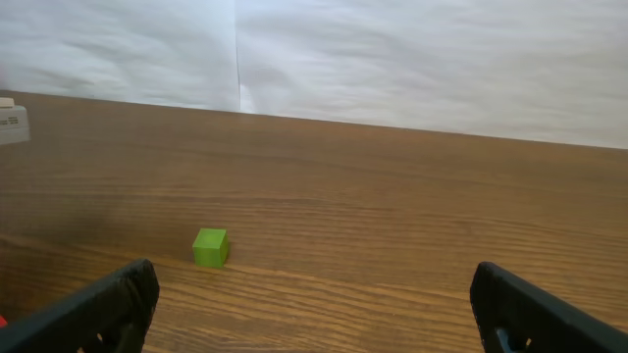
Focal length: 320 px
[request] Robot, how far are your fingertips from the small green plastic cube @ (210,246) in inches?
[reply] Roughly 9.2 in
